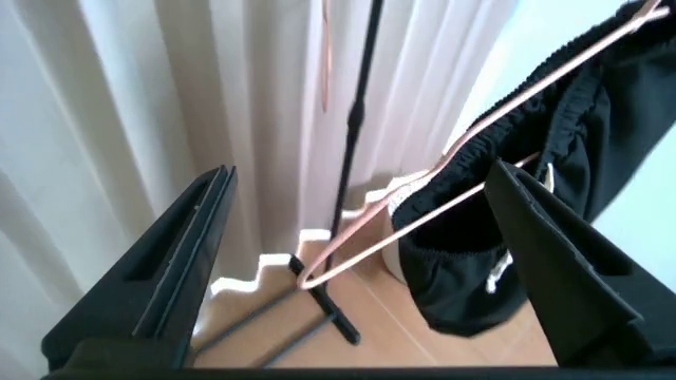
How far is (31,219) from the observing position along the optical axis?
67.1 cm

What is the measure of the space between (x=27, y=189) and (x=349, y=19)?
775 mm

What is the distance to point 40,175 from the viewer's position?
2.069 feet

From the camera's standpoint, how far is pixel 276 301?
127.2 cm

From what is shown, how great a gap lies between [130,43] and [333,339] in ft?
3.42

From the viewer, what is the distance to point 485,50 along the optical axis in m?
1.41

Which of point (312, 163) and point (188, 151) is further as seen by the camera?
point (312, 163)

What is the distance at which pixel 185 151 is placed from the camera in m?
0.83

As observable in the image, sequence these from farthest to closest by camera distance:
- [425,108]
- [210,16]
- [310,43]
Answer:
[425,108] > [310,43] > [210,16]

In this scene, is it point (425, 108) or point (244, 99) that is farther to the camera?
point (425, 108)

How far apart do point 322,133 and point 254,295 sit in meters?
0.66

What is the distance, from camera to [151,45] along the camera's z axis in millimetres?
606

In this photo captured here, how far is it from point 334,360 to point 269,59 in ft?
3.12

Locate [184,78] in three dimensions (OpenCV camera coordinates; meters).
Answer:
(-0.303, -0.226, 0.690)

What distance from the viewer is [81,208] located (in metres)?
0.73

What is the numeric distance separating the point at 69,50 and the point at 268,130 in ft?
1.58

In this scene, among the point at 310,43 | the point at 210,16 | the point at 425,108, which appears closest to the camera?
the point at 210,16

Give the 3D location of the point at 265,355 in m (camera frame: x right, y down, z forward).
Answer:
(-0.231, 0.545, 1.139)

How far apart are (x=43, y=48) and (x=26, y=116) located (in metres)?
0.12

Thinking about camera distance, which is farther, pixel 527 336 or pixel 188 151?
pixel 527 336

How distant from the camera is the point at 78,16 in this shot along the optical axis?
0.51 m

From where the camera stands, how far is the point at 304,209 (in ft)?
4.46

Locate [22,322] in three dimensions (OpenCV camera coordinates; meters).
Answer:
(-0.746, 0.314, 0.818)
